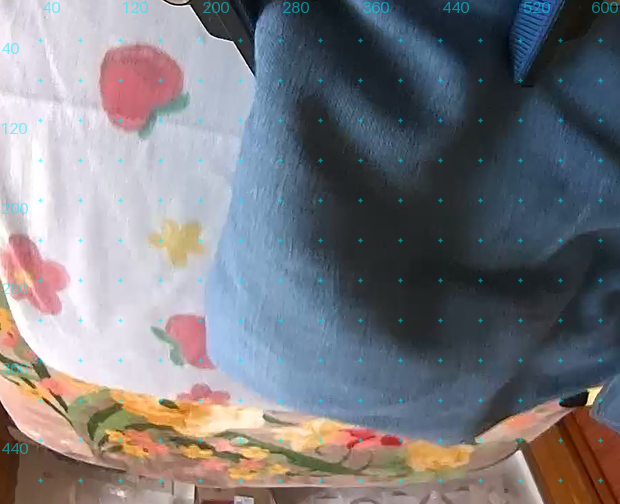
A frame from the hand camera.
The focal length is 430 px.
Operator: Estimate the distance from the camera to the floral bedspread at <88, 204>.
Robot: About 166 millimetres
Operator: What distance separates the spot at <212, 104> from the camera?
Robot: About 142 millimetres
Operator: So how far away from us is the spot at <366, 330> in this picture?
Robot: About 125 millimetres
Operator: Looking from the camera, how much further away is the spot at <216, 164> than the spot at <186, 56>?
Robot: About 29 millimetres
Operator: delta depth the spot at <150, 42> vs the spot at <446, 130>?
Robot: About 25 millimetres
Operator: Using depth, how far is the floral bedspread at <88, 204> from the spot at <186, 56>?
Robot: About 79 millimetres
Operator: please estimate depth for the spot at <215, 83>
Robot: About 137 millimetres
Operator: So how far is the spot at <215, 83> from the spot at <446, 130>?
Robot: About 82 millimetres
